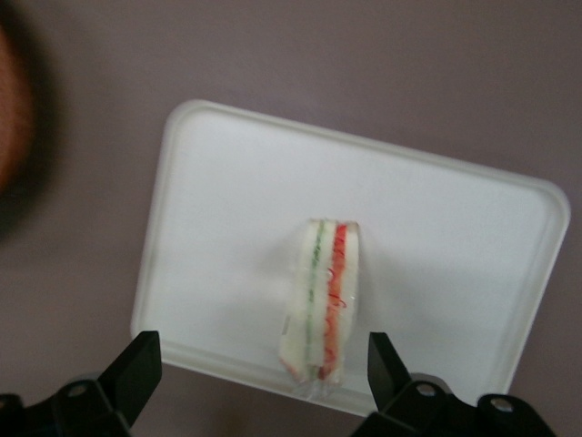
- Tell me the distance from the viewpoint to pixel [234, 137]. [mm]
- Approximately 332 millimetres
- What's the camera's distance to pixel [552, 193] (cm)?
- Approximately 31.4 centimetres
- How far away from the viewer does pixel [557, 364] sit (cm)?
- Approximately 33.4 centimetres
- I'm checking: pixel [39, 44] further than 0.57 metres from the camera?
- No
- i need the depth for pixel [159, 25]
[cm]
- Approximately 32.6 centimetres
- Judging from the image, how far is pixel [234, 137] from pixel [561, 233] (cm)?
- Approximately 31.2 centimetres
